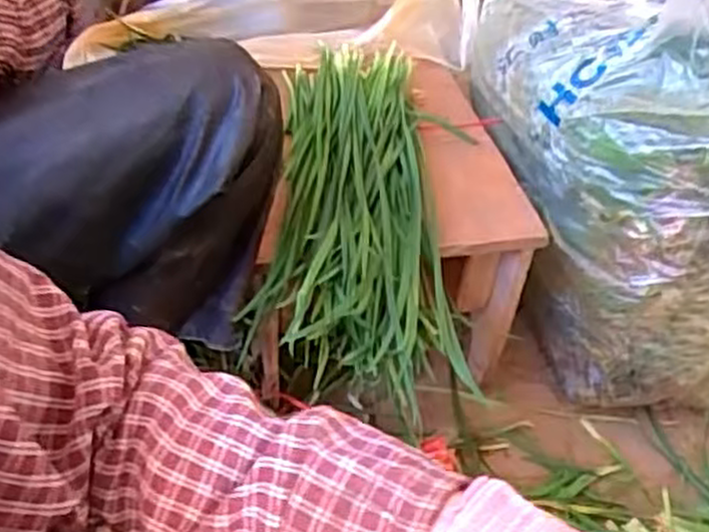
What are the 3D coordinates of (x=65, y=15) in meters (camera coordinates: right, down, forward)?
(-0.252, -0.218, 0.698)

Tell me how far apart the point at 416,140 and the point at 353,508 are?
0.684 m

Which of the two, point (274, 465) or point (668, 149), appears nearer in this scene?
point (274, 465)

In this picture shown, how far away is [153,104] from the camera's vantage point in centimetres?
60.8

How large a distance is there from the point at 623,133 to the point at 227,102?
0.419 metres

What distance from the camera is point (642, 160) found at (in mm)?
817

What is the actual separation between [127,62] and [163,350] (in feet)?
1.037

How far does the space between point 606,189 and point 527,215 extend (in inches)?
3.40

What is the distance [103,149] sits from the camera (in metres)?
0.610

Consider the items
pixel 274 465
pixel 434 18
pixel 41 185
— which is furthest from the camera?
pixel 434 18

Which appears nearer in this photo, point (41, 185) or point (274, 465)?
point (274, 465)

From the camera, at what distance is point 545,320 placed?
101.5 centimetres

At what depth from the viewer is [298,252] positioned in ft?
2.526

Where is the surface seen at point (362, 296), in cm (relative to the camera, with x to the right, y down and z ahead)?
(0.7, 2.8, 74.1)

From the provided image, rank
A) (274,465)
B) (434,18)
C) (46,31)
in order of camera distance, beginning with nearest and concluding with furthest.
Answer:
(274,465)
(46,31)
(434,18)

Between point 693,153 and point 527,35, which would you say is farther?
point 527,35

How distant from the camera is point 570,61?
90.8 centimetres

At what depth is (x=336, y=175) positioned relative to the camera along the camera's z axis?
2.739 feet

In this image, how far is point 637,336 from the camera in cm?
89.4

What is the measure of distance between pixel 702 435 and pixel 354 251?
1.800 feet

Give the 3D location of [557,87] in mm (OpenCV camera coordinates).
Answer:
(228, -200, 895)

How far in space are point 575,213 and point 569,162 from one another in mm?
60

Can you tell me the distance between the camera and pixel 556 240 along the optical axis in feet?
3.045
